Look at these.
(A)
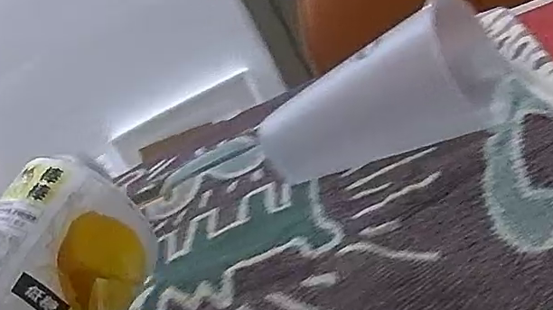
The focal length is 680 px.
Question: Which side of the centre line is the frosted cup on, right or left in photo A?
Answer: right

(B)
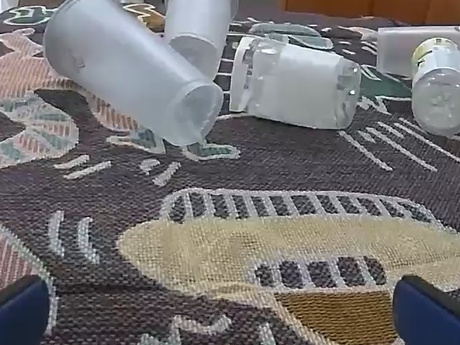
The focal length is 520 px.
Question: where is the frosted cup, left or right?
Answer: left

